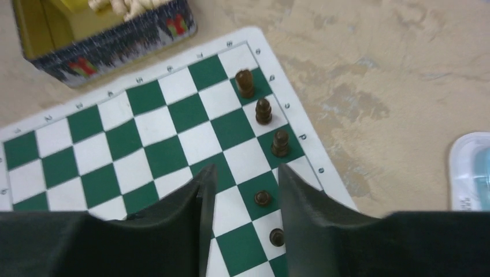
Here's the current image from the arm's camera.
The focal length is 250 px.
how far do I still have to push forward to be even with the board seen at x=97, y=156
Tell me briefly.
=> Roughly 7.2 cm.
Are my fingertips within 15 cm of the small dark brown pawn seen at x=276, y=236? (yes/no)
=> Yes.
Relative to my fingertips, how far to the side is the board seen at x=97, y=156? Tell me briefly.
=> Something like 15.9 cm to the left.
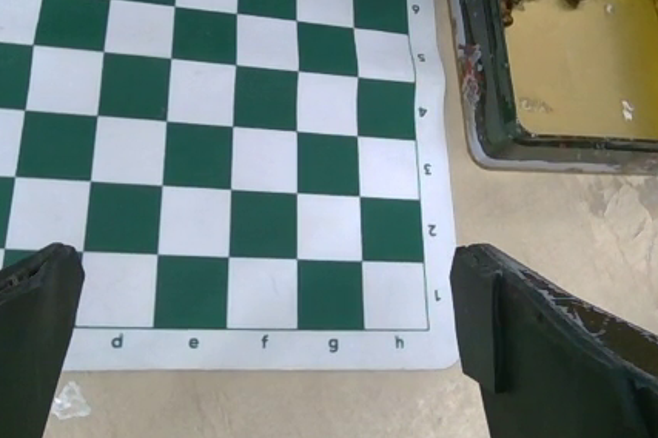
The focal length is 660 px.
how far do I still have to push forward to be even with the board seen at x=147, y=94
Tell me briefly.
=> Roughly 18.9 cm.
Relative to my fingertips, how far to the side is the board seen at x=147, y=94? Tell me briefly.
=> Something like 8.2 cm to the left.
